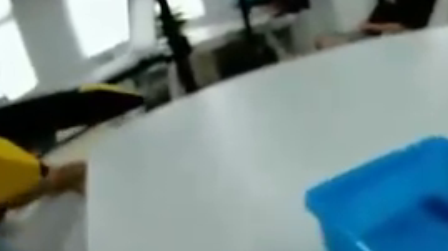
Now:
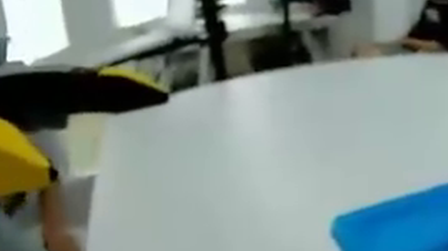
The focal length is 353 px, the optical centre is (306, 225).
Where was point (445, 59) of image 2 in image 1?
[407, 37]
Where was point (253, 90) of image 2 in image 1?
[224, 96]
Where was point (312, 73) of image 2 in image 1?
[279, 71]
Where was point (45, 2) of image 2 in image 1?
[9, 44]
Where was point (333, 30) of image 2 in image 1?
[295, 28]
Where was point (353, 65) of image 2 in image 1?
[318, 57]
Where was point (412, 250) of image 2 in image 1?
[386, 212]
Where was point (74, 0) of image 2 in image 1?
[36, 38]
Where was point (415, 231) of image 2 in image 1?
[385, 194]
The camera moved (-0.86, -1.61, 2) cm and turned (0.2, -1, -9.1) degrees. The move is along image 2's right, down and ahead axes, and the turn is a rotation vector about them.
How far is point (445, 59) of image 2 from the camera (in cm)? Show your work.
Same point in image 1: (407, 37)
Lens distortion: too large to triangulate
Depth by eye ≈ 81.2 cm
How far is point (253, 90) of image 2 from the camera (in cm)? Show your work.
Same point in image 1: (224, 96)
Lens distortion: too large to triangulate
Depth by eye ≈ 61.3 cm
